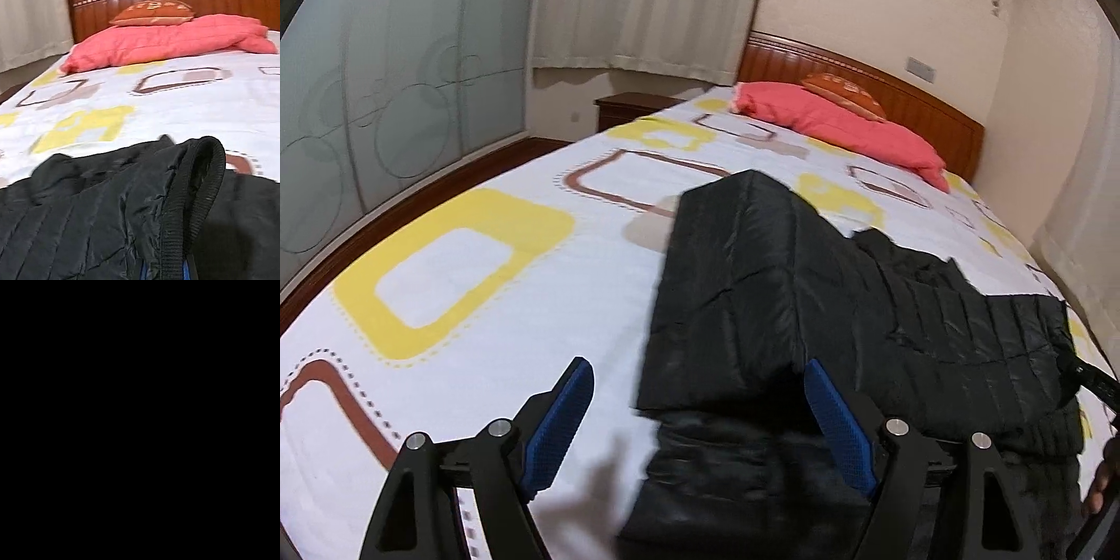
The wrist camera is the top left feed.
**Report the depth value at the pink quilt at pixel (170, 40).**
105.5 centimeters

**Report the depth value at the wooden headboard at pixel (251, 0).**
130.3 centimeters

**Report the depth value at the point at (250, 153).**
36.0 centimeters

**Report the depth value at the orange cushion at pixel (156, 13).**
113.2 centimeters

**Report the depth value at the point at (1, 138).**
63.5 centimeters

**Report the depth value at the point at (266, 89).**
58.8 centimeters

